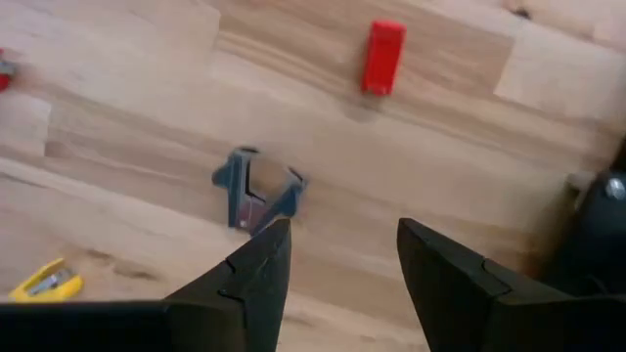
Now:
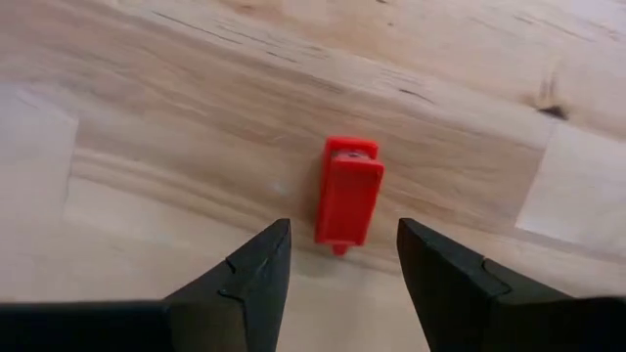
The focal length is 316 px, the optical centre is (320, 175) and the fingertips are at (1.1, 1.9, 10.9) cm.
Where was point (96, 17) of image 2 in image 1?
out of view
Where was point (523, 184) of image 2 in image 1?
[499, 64]
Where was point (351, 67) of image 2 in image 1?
out of view
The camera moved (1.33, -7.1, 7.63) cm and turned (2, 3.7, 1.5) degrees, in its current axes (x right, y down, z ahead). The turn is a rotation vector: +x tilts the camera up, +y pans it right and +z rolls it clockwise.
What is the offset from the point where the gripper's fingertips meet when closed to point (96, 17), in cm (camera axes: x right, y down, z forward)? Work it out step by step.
Match in image 1: out of view, so can't triangulate
Depth ≈ 10.9 cm
Right of the camera ≈ -7.8 cm
Down from the camera ≈ -5.6 cm
From the fingertips = (right, down, depth) - fingertips = (-7.8, -5.6, 10.9) - (1.1, 1.9, 10.9) = (-8.9, -7.5, 0.0) cm
Is that point where the fingertips would close? no
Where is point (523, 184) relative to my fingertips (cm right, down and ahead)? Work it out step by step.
Match in image 1: (499, 64)
Lens distortion: small
Without the rotation = (499, 64) rotated by (-2, -3.7, -1.5) degrees = (468, 75)
Shift in y = 75 - 184 = -109 px
Pixels from centre = 75 - 175 = -100 px
Depth = (focal length · move down - pixels from centre · move ahead) / shift = (316 · (-7.1) - (-100) · 7.63) / (-109) = (-2243.6 - (-763)) / (-109) = -1480.6 / (-109) = 13.6 cm
Right of the camera = (x - centre x) · depth / focal length = (523 - 320) · 13.6 / 316 = 8.7 cm
Down from the camera = (y - centre y) · depth / focal length = (184 - 175) · 13.6 / 316 = 0.4 cm
From the fingertips = (right, down, depth) - fingertips = (8.7, 0.4, 13.6) - (1.1, 1.9, 10.9) = (7.6, -1.5, 2.7) cm
Is that point where the fingertips would close? no
